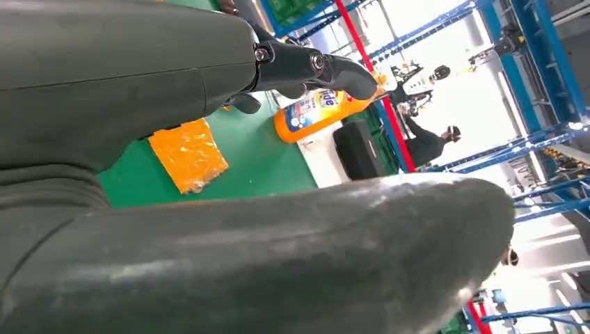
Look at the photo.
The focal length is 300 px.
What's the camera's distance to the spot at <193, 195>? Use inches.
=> The spot at <193, 195> sits about 17.0 in away.
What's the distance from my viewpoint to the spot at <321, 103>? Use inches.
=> Around 26.4 in.
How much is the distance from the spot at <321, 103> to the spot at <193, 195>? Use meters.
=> It comes to 0.364 m.
